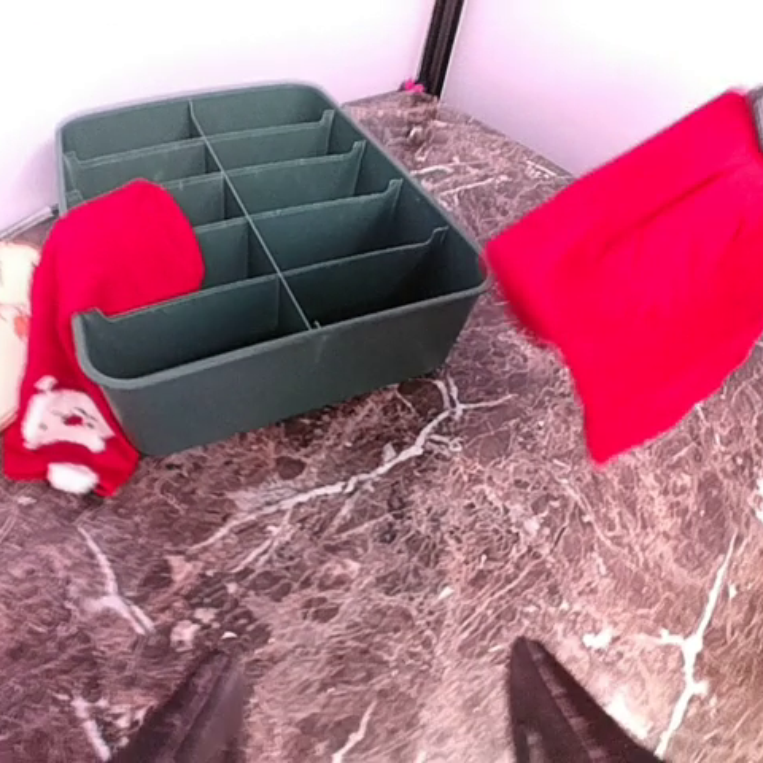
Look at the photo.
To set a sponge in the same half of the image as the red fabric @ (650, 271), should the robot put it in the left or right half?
right

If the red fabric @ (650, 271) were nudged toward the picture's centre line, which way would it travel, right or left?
left

